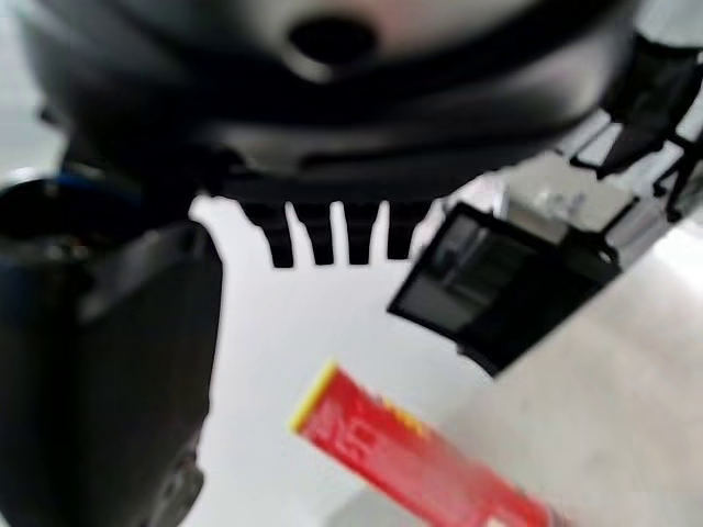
1. Camera distance of the point at (460,18), in cm? A rough figure will do.
About 4 centimetres.
2. nearer the camera? the point at (615,311) or the point at (176,444)
The point at (176,444).
3. How far off is the point at (661,421) from whoever took this picture, in cm? A rough figure will do.
About 20 centimetres.
4. Please tell me the depth of the point at (583,471) as seen from the camera. Answer in cm. A rough figure will do.
About 24 centimetres.
5. Depth of the point at (545,464) from the viewer, in cm? A rough figure will do.
About 28 centimetres.
6. how far away is the point at (510,393) from the point at (545,464)
Answer in cm. A rough figure will do.
About 12 centimetres.
7. How far off is the point at (510,393) from whoever took this picture, in cm? A rough figure will do.
About 39 centimetres.
